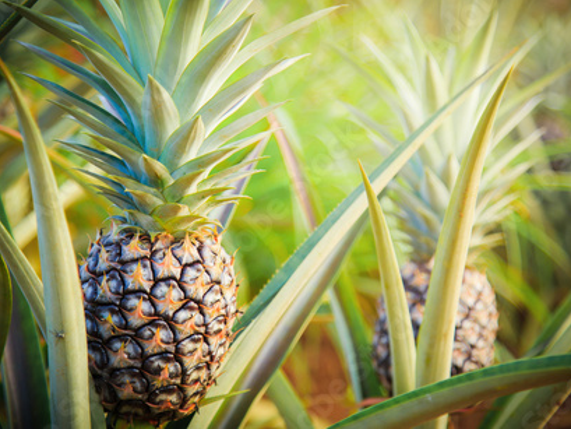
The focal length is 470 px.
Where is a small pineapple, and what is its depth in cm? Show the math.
Position in the image: (439, 180)
Endpoints: (441, 44), (453, 373)
Size in the image = √((453 − 441)² + (373 − 44)²) = 329 px
Physical size ≈ 31.2 cm
Distance = focal length × physical size ÷ size in the image = 470 × 31.2 ÷ 329 = 44.6 cm
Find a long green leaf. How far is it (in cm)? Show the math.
Position in the image: (305, 282)
Endpoints: (198, 425), (506, 59)
Size in the image = √((506 − 198)² + (425 − 59)²) = 478 px
Physical size ≈ 34.6 cm
Distance = focal length × physical size ÷ size in the image = 470 × 34.6 ÷ 478 = 34.0 cm
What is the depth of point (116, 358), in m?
0.296
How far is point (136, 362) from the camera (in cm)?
29.5
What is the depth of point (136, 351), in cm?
29.4
